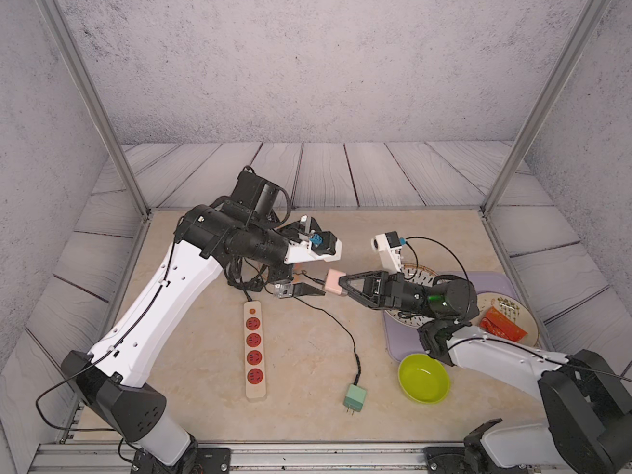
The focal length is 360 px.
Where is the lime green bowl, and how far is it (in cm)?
(425, 380), 86.6 cm
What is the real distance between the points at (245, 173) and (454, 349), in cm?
45.1
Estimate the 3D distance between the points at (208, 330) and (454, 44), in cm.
93.8
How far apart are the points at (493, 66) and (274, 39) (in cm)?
55.1
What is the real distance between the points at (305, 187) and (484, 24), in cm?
63.8
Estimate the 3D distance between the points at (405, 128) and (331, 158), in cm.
23.0
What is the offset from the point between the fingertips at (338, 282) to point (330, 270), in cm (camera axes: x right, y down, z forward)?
-1.4, -2.0, 0.3
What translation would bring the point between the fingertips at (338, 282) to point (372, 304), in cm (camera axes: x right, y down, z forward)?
5.7, 3.8, -1.7
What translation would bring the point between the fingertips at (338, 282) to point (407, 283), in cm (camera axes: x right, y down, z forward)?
12.7, 0.4, 1.0
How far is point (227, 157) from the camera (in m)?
1.117
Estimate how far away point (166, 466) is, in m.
0.627
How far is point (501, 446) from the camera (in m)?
0.625
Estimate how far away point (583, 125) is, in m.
0.859
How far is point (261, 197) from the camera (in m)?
0.548
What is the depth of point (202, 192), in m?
1.222
